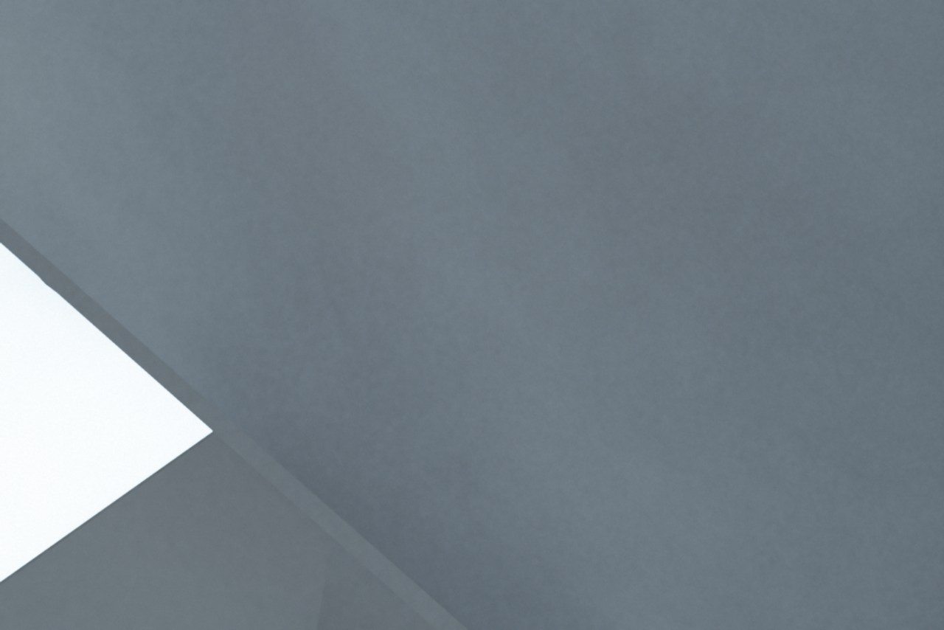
The distance separating the surface at (184, 339) and the surface at (668, 212) is roughly 19.7 centimeters.
The distance separating the surface at (414, 308) and the surface at (485, 524) is roughly 5.8 centimeters.
The distance separating the surface at (400, 203) and the surface at (147, 256) is roughly 11.2 centimeters.
Measured from the camera, the surface at (147, 256) is 65.6 centimeters away.
When the surface at (414, 308) and the surface at (668, 212) are compared by distance to the camera, the closer is the surface at (668, 212).
Seen from the camera, of the surface at (400, 203) and the surface at (71, 556) the further one is the surface at (71, 556).
The estimated depth of the surface at (184, 339) from the camera is 66.5 centimeters.
The scene depth at the surface at (485, 524) is 60.8 centimeters.
